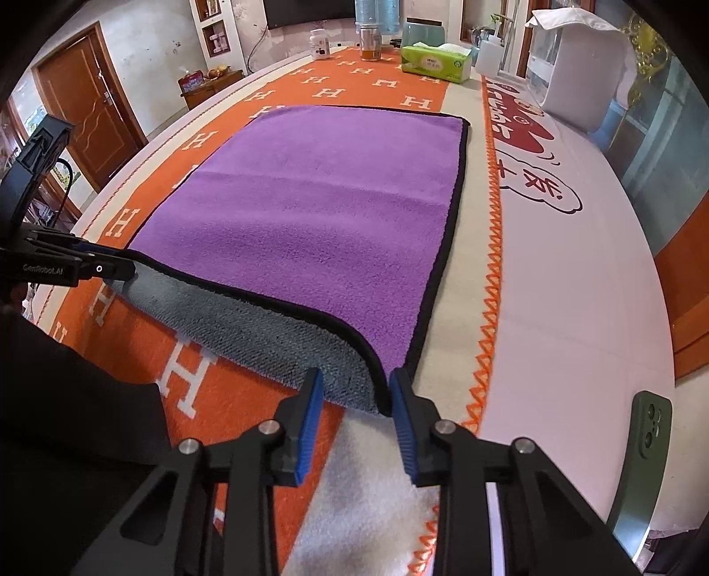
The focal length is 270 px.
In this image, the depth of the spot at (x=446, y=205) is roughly 8 inches.
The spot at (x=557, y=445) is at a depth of 5 inches.
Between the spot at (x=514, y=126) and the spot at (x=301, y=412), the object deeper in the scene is the spot at (x=514, y=126).
